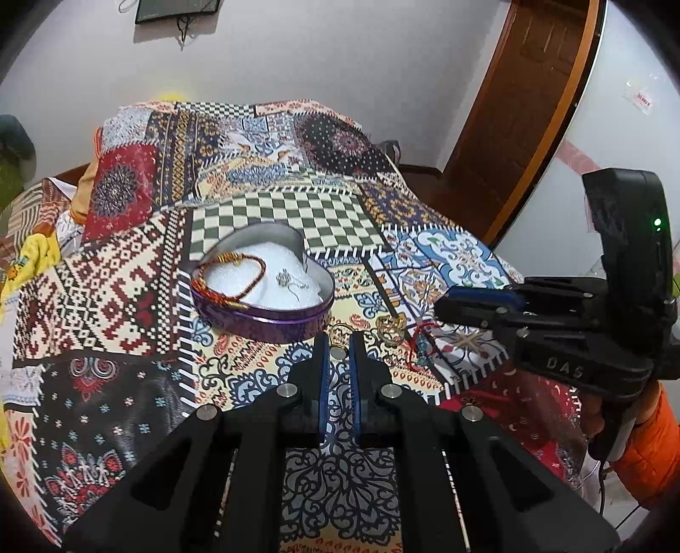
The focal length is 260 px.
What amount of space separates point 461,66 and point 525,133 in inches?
27.19

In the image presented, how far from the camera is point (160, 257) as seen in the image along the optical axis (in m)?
0.195

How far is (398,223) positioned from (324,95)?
4.314 ft

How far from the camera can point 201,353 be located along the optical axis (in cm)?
15.8

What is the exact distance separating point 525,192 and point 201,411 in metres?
1.294

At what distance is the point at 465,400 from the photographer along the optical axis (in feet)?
0.497

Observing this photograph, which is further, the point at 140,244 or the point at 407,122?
the point at 407,122

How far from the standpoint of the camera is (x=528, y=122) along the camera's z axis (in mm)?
1159

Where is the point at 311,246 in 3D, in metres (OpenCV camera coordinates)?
(-0.029, -0.027, 0.255)

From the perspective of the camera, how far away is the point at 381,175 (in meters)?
0.628

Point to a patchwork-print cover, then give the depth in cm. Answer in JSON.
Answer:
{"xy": [127, 277], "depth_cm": 17.0}

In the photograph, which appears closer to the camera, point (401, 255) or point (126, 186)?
point (401, 255)

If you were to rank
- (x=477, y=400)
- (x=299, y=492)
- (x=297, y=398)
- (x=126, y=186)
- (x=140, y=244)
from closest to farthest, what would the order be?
(x=297, y=398) < (x=299, y=492) < (x=477, y=400) < (x=140, y=244) < (x=126, y=186)

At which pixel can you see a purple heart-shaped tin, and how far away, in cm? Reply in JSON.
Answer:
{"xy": [259, 317], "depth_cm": 15.3}

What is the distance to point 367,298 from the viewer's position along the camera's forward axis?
22.6cm

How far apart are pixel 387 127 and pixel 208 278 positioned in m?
1.774

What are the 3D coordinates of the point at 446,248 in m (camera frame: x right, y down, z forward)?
(0.135, -0.033, 0.314)

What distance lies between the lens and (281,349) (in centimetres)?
16.7

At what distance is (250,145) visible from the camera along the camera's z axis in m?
0.493
